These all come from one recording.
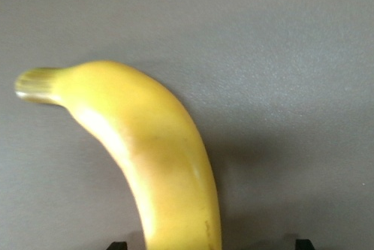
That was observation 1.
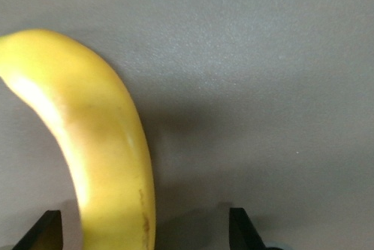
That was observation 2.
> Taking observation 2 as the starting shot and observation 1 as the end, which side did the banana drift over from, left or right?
left
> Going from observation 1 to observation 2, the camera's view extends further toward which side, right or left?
right
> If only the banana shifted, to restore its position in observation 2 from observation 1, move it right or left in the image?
left
